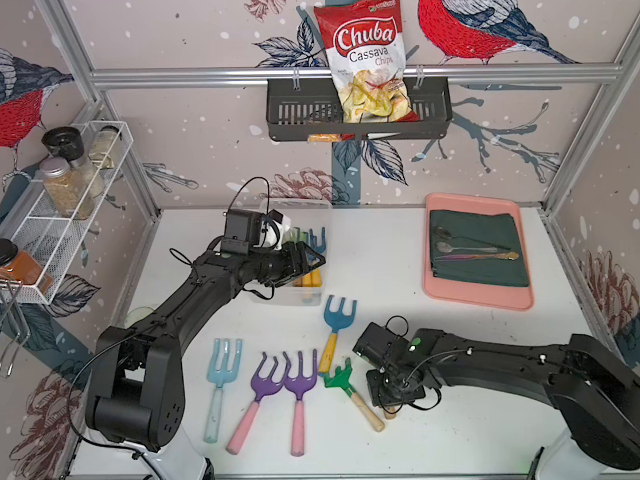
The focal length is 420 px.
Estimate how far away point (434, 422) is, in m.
0.843
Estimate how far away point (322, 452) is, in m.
0.803
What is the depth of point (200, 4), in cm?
86.7
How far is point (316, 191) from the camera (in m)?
1.253
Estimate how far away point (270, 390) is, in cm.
88.4
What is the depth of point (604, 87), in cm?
97.9
